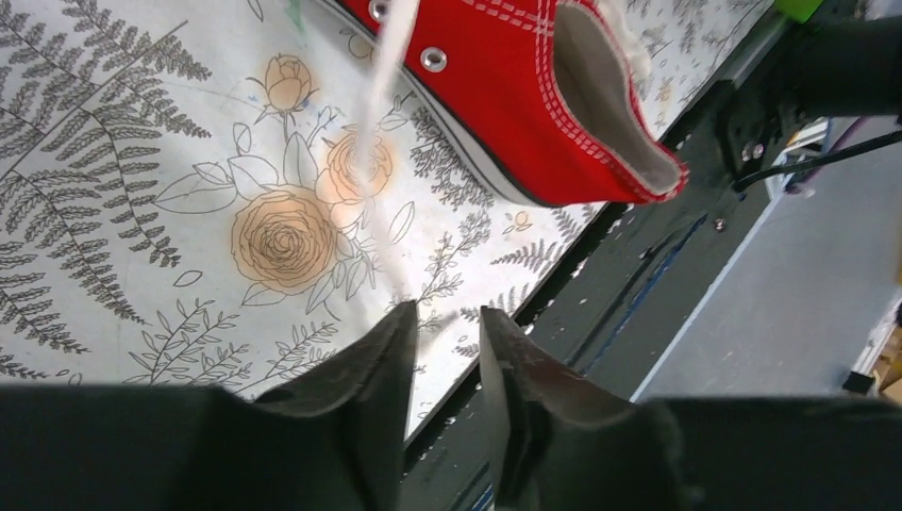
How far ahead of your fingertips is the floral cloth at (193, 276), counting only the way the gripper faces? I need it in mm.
It's 17 mm.
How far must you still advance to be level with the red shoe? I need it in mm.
Around 55 mm forward.
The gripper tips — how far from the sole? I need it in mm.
Something like 74 mm.
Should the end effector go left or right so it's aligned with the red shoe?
Right.
